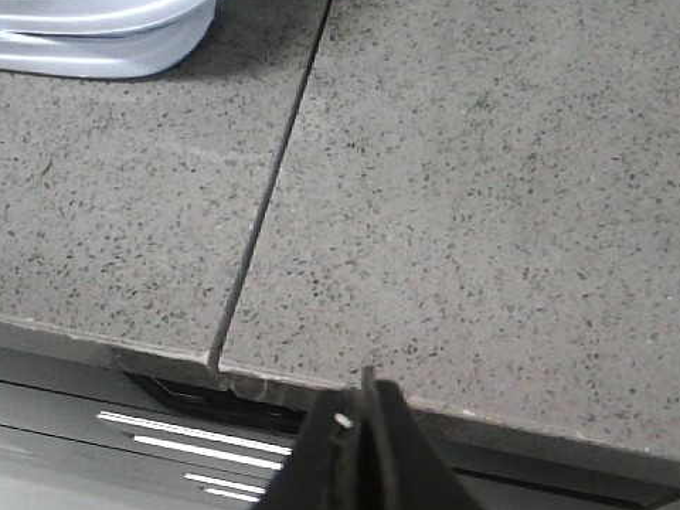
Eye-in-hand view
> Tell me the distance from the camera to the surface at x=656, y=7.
around 33.7cm
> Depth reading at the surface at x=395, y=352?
around 26.3cm
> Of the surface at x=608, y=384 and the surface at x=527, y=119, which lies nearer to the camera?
the surface at x=608, y=384
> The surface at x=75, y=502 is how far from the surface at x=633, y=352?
around 100.1cm
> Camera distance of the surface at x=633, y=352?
around 25.7cm
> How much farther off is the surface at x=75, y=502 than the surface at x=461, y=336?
around 79.2cm
